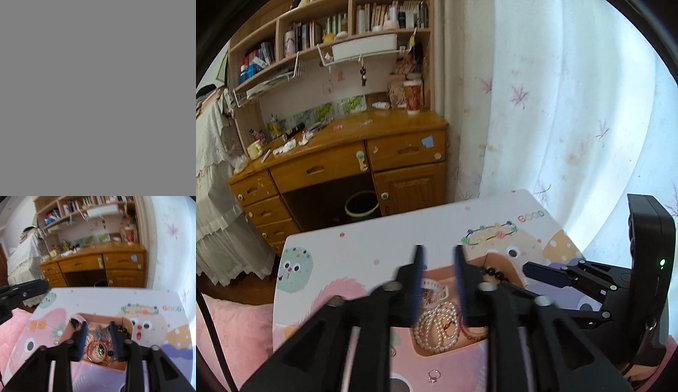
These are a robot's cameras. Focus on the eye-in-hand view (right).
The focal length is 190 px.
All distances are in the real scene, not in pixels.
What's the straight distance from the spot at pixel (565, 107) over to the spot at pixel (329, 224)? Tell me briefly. Best guess: 55.8in.
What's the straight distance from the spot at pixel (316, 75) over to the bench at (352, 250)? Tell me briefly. Best guess: 44.2in.
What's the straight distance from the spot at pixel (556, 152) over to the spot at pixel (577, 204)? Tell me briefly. Best guess: 4.9in.
